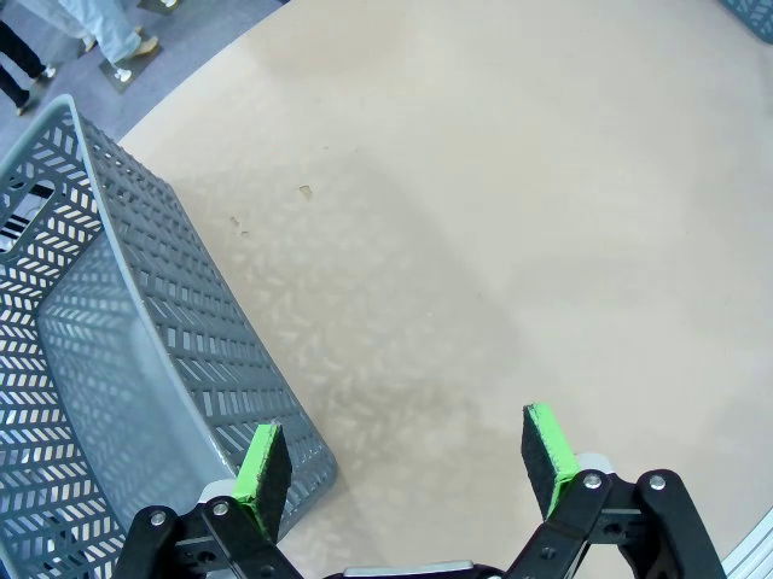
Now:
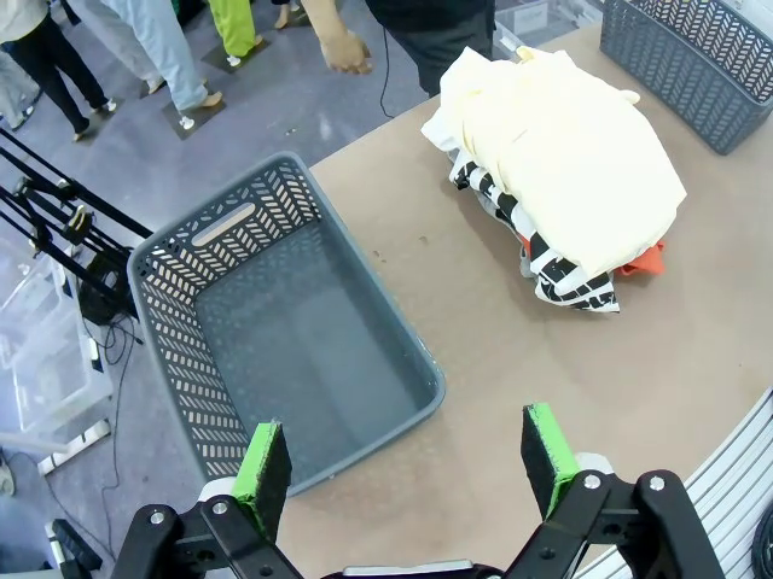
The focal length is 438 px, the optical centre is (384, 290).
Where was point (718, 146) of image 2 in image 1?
[763, 30]
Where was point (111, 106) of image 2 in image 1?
[50, 72]
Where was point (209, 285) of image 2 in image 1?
[47, 293]
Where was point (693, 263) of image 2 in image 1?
[755, 206]
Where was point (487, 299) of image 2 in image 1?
[411, 287]
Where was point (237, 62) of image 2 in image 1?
[172, 2]
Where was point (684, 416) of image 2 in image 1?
[738, 462]
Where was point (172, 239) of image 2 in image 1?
out of view
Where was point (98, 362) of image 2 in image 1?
hidden
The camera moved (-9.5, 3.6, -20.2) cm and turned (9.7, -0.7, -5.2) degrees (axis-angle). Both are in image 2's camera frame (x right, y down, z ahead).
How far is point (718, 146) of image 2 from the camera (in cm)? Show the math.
Match in image 1: (763, 30)
Lens distortion: too large to triangulate
Depth by eye: about 47.7 cm
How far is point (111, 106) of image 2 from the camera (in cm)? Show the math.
Match in image 1: (50, 72)
Lens distortion: too large to triangulate
Depth by eye: about 218.1 cm
